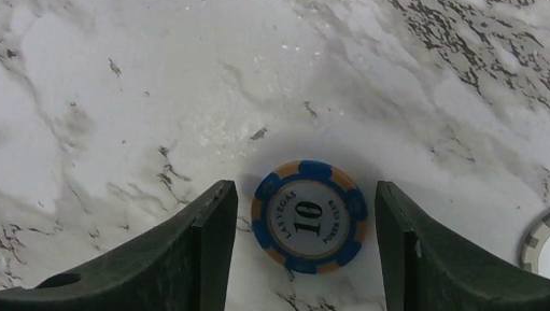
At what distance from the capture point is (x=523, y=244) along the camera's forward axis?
0.465ft

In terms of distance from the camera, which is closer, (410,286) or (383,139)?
(410,286)

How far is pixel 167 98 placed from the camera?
16.3 cm

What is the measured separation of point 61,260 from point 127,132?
0.06 meters

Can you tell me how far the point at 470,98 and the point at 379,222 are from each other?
1.83 inches

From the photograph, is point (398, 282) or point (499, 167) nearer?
point (398, 282)

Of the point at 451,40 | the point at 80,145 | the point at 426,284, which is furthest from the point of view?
the point at 80,145

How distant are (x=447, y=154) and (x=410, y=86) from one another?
2.4cm

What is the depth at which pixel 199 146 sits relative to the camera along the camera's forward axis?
165 millimetres

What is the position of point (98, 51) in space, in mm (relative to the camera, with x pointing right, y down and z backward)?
(-60, -36, -166)

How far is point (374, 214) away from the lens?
0.15 m

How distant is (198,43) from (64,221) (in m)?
0.09

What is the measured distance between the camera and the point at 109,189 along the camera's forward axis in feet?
0.59

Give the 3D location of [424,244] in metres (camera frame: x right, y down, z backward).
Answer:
(0.029, 0.017, -0.090)

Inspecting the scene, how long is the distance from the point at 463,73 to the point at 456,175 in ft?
0.10

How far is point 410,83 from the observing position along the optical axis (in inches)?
5.48

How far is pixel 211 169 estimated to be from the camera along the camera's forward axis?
16.6 centimetres

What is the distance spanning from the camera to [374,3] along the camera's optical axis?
0.14 metres

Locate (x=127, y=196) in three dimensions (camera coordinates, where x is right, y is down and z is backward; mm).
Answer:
(-53, 15, -178)

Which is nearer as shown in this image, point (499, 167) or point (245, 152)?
point (499, 167)

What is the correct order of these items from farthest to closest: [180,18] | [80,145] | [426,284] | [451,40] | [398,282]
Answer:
[80,145], [180,18], [451,40], [398,282], [426,284]

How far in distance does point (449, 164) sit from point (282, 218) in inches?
2.29

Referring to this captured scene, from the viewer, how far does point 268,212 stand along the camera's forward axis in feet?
0.53
